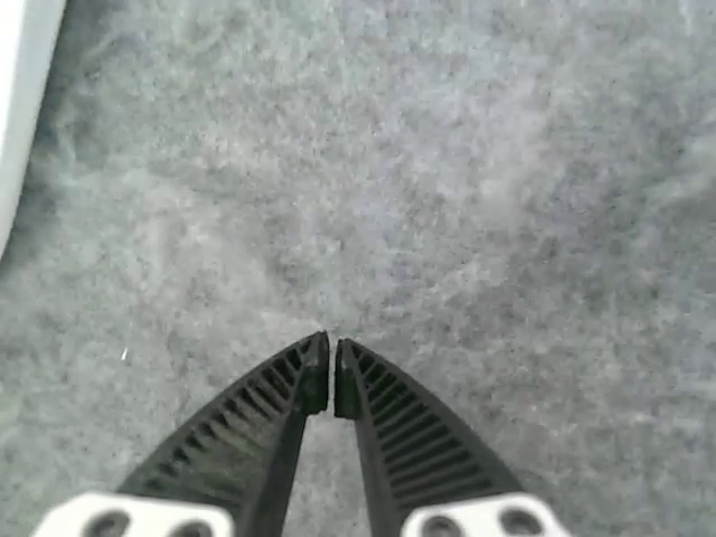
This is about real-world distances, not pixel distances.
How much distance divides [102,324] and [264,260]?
5.6cm

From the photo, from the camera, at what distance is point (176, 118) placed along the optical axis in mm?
166

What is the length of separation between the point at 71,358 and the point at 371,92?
0.423ft

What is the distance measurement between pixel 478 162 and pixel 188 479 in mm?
119

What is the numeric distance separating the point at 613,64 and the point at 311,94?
0.096 m

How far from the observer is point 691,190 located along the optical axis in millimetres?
154

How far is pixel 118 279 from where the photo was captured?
163mm

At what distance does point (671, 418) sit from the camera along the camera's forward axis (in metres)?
0.149

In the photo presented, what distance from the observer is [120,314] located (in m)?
0.162

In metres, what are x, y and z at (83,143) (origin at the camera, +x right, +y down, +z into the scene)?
(-0.094, -0.041, 0.167)

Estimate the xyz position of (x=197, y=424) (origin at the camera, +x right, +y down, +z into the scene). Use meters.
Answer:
(-0.034, 0.031, 0.102)

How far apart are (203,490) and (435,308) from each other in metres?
0.089

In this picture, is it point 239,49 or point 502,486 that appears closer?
point 502,486

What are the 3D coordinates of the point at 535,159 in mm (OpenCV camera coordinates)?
(52, -34, 158)

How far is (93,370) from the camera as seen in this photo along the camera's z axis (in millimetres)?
162

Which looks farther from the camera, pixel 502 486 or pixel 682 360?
pixel 682 360

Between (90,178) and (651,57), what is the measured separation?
18.3cm

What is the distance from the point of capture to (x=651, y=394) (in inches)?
5.89

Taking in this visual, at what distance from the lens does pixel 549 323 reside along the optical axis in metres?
0.153

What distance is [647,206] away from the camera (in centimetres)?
15.4

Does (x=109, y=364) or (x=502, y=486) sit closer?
(x=502, y=486)
